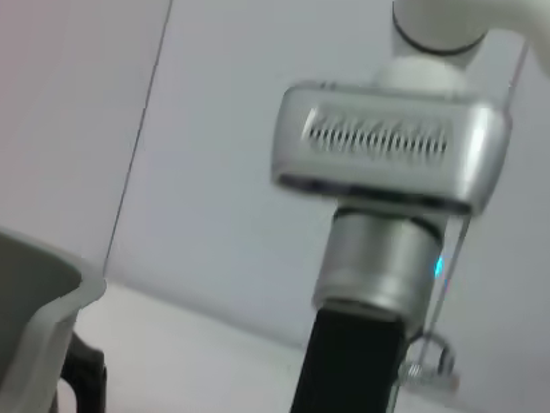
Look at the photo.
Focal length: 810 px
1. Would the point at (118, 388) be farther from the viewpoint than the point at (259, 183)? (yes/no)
No.
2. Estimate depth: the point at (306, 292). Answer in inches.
35.9
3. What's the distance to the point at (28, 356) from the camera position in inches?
11.2
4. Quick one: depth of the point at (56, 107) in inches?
37.7
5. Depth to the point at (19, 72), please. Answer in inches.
37.9
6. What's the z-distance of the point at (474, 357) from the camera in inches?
34.2
